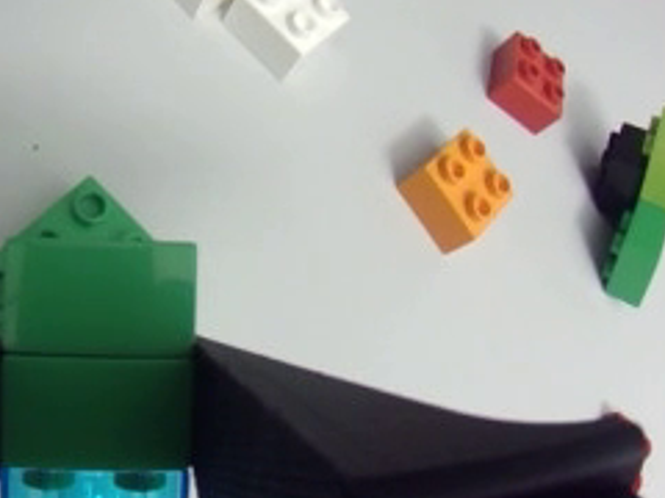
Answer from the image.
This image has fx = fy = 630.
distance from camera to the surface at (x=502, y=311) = 242mm
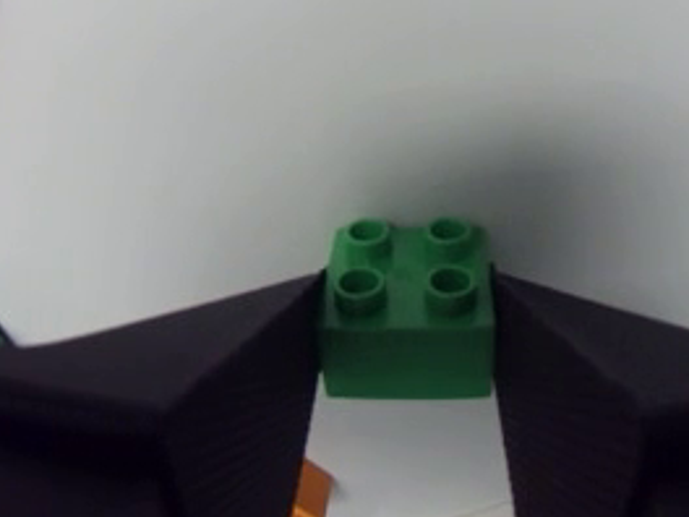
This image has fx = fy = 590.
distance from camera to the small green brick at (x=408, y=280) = 112mm
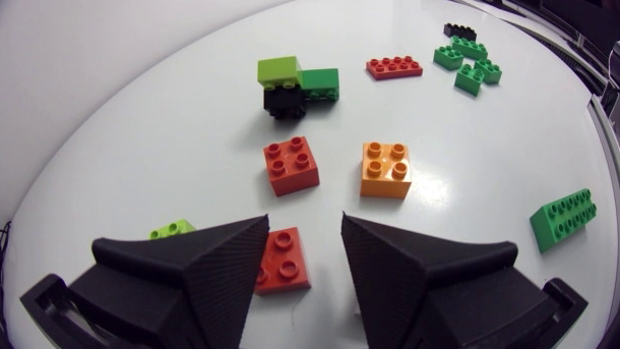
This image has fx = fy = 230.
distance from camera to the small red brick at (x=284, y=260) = 108mm
